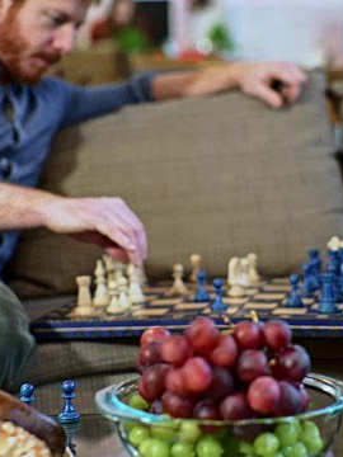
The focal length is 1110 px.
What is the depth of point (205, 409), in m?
0.973
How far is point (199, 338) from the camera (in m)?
1.000
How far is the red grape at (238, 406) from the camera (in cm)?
96.7
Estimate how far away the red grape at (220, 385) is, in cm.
97.8
